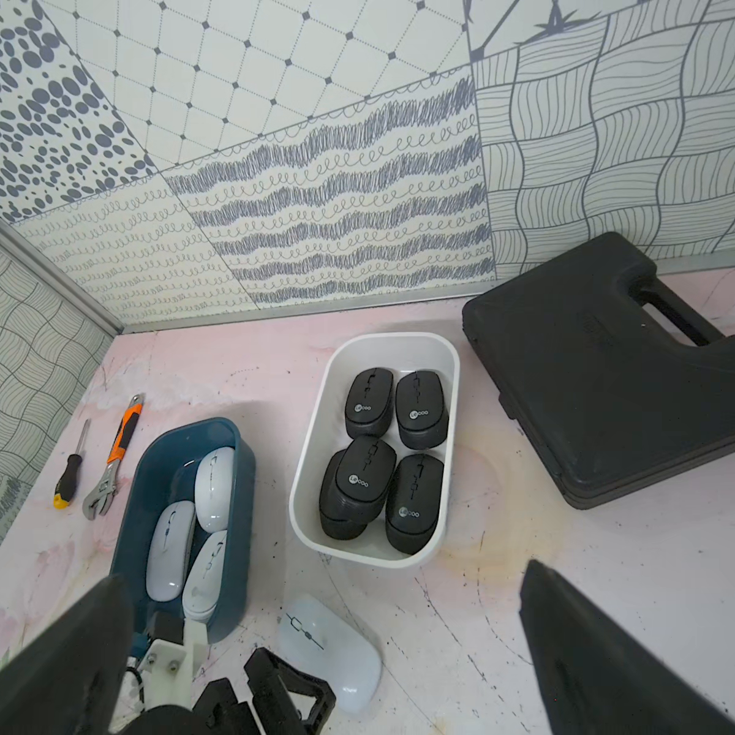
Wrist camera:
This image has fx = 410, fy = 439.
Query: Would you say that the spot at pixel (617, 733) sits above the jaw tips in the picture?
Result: no
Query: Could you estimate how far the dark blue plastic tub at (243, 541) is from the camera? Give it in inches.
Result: approx. 18.9in
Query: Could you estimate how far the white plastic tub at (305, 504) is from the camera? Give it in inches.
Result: approx. 17.8in
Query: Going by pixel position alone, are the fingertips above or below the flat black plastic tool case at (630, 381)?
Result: below
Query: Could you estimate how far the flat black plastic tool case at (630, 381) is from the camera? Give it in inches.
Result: approx. 14.4in
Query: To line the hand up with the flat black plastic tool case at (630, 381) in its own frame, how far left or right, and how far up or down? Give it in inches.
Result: right: 10.7in / down: 3.6in
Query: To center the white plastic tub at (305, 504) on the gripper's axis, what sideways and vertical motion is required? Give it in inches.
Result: left: 0.8in / down: 9.7in
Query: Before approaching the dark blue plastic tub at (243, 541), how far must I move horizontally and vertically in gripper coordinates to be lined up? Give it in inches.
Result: left: 3.7in / down: 11.9in
